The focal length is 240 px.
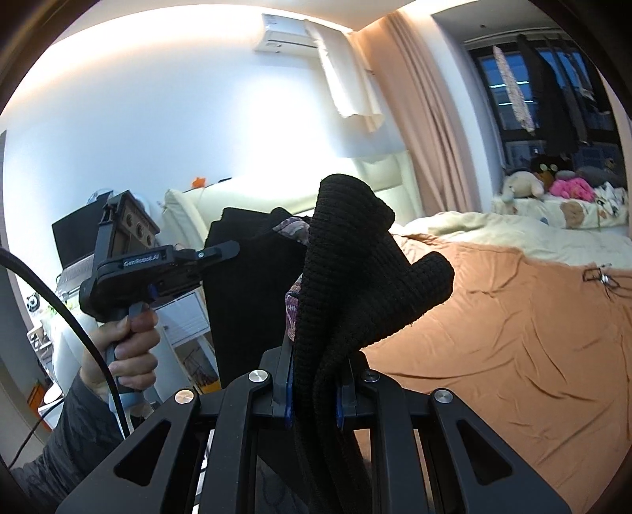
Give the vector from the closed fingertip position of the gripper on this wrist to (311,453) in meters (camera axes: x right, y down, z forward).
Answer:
(-0.001, 0.041, -0.040)

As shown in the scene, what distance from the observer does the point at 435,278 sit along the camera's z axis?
0.242 ft

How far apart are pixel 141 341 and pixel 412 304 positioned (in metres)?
0.20

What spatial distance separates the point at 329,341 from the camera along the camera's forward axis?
0.08 metres

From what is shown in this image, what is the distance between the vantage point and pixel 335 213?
7.6 centimetres

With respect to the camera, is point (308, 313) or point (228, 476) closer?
point (228, 476)

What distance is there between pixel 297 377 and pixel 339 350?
0.02 metres

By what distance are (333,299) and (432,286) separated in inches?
1.25

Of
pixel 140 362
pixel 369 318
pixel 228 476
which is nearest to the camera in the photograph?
pixel 228 476

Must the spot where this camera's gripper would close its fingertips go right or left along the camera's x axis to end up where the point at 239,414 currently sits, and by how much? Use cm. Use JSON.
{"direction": "left", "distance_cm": 2.1}

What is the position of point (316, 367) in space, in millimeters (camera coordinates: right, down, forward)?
(2, 33, 84)

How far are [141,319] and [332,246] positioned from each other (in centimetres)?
17.6

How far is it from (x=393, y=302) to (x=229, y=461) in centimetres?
6.4

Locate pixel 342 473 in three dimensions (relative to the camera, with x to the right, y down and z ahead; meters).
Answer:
(0.015, 0.092, 0.089)

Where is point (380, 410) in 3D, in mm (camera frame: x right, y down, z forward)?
(20, 40, 64)

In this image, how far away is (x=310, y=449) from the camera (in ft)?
0.29

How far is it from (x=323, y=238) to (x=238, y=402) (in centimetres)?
5.7

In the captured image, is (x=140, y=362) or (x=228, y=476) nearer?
(x=228, y=476)

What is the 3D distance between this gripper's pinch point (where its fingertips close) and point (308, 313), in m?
0.05

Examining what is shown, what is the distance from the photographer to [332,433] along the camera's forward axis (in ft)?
0.28

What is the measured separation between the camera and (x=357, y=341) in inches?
3.02

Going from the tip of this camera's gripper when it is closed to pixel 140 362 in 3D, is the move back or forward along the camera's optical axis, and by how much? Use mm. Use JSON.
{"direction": "forward", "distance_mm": 33}

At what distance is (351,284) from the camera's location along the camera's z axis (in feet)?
0.27

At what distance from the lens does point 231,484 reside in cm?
3.9

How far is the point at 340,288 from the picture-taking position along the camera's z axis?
3.15 inches

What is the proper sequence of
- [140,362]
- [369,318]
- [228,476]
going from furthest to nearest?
1. [140,362]
2. [369,318]
3. [228,476]
